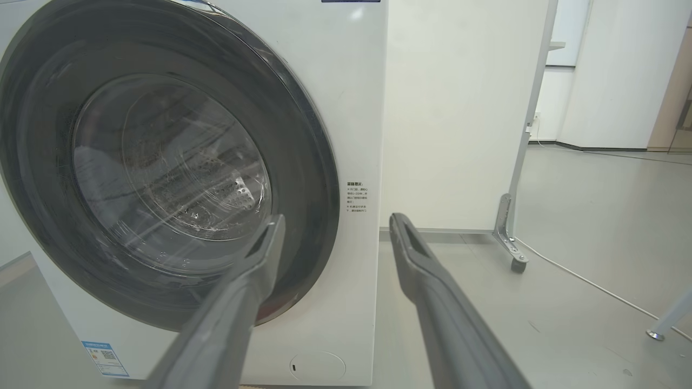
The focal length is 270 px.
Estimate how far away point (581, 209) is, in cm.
147.4
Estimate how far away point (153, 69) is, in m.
0.327
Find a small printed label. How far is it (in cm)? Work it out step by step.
Position in the image: (357, 190)
Edge pixels: (357, 181), (357, 212)
Span in pixels = 212 - 181 = 31 px
Physical span ≈ 4.6 cm
Distance = focal length × physical span / span in pixels = 270 × 4.6 / 31 = 40.1 cm
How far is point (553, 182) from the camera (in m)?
1.927
